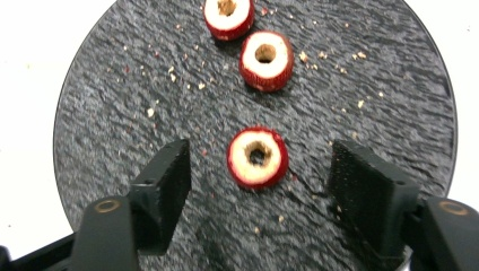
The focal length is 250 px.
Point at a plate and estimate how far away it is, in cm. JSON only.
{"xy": [141, 113], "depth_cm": 15.0}
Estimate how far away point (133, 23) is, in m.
0.15
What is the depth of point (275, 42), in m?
0.12
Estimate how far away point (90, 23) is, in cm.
18.3
